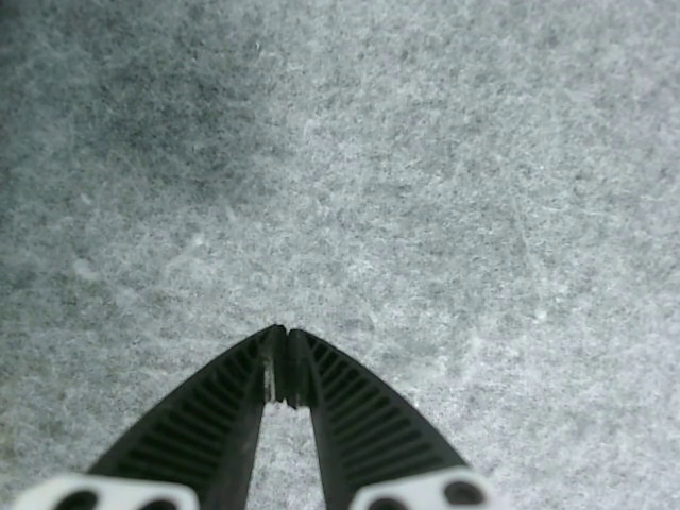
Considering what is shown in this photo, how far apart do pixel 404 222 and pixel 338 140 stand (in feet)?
0.114

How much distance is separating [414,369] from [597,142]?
3.84 inches

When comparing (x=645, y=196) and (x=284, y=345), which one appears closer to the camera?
(x=284, y=345)

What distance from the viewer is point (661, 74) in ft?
0.492

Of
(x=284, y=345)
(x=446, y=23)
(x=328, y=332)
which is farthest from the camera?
(x=328, y=332)

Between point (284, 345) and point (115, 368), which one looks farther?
point (115, 368)

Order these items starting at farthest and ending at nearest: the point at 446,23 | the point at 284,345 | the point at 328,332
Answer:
the point at 328,332, the point at 446,23, the point at 284,345

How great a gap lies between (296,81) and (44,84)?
0.263 feet

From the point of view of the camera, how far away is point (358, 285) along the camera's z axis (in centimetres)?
16.6

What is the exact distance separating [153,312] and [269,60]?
94 mm

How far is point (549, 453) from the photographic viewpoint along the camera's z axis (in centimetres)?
18.1

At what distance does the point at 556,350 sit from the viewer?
0.171m

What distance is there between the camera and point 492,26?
147 millimetres

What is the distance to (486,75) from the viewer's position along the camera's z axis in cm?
15.0

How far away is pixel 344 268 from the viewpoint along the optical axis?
165mm

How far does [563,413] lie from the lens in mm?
178

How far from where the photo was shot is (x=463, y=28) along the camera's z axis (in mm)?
147

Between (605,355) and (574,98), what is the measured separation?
90mm

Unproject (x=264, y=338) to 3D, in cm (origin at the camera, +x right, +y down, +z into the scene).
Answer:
(-2.1, 2.1, 12.0)

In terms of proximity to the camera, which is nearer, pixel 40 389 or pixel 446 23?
pixel 446 23

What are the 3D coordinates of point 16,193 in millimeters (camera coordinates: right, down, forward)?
(-110, -20, 160)

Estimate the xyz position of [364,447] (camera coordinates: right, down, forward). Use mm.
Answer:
(3, 35, 87)

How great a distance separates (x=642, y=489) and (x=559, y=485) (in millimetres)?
33
